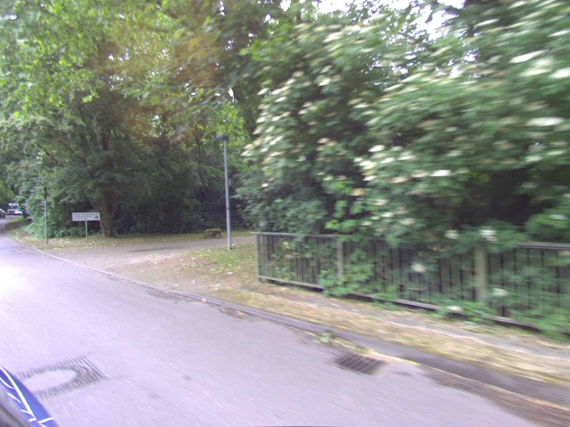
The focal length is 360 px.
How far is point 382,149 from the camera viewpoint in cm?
448

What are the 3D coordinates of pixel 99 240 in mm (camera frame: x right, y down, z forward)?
(-9762, 1363, 19136)

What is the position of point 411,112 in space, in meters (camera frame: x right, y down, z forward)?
(1.38, -1.06, 3.81)

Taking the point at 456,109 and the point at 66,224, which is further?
the point at 66,224

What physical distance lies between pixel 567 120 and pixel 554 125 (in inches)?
4.3

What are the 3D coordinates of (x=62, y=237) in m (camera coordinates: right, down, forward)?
(-13.24, 1.38, 21.72)

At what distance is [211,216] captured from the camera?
26.9m

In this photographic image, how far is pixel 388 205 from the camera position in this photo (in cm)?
537

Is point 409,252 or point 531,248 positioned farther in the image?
point 409,252

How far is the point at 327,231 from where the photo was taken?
6.05 metres

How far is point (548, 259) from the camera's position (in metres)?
3.86

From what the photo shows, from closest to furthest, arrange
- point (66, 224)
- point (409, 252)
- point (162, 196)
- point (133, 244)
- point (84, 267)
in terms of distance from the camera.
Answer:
point (409, 252), point (84, 267), point (133, 244), point (162, 196), point (66, 224)

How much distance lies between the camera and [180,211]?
2295 cm

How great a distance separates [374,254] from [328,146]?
1.65 metres

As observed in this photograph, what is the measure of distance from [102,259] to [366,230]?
10.0 meters

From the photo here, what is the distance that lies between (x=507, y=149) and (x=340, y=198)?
2.66m

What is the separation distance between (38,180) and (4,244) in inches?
281

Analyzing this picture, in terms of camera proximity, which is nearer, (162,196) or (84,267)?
(84,267)

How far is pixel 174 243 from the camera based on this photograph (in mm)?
17270

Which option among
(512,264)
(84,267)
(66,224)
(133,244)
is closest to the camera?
(512,264)

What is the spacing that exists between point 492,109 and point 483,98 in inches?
29.6

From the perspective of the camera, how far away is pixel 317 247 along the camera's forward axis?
597 centimetres

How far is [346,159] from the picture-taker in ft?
16.3
